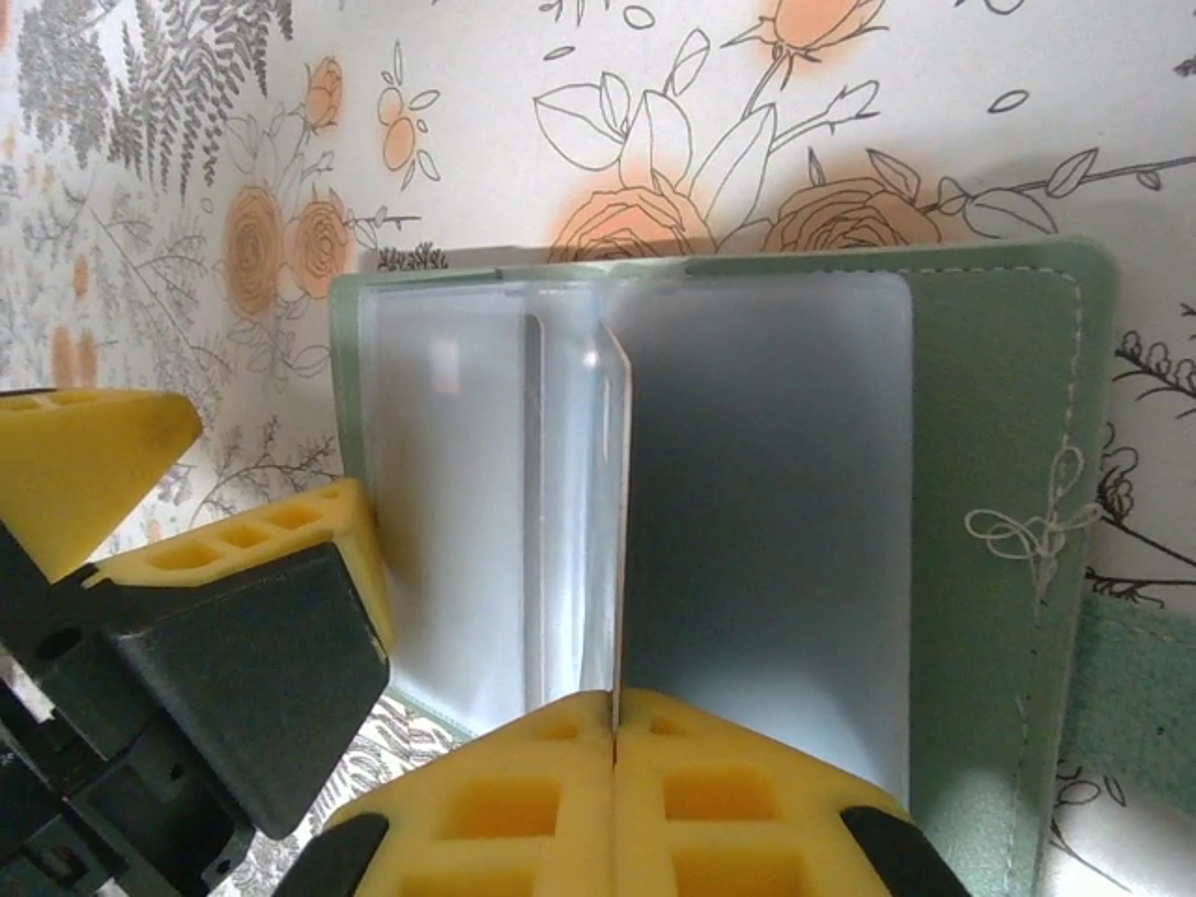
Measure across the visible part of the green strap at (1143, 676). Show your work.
Actual span ≈ 2.1 cm
Edge pixels: (1128, 781), (1154, 611)
Span in pixels = √((1154 − 1128)² + (781 − 611)²) = 172 px
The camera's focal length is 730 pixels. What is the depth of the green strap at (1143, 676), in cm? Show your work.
Depth = focal length × actual span ÷ span in pixels = 730 × 2.1 ÷ 172 = 8.9 cm
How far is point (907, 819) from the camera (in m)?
0.06
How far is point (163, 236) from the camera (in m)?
0.27
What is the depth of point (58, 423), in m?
0.20
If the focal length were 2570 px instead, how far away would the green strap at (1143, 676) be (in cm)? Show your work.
Depth = focal length × actual span ÷ span in pixels = 2570 × 2.1 ÷ 172 = 31.4 cm
